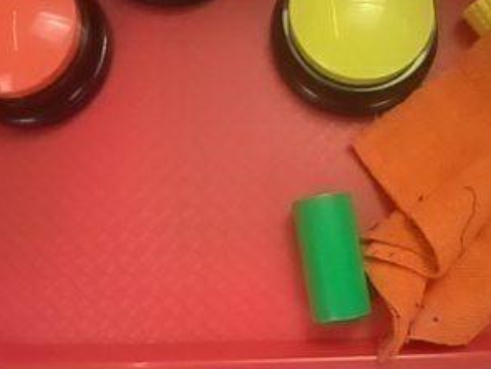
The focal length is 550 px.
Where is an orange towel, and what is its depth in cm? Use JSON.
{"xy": [455, 153], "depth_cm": 26.0}
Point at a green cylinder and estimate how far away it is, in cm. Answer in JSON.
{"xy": [327, 228], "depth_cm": 25.2}
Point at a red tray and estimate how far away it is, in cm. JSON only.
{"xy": [113, 245], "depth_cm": 27.9}
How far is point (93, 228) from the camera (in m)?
0.279
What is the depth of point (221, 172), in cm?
28.2
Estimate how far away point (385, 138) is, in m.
0.269
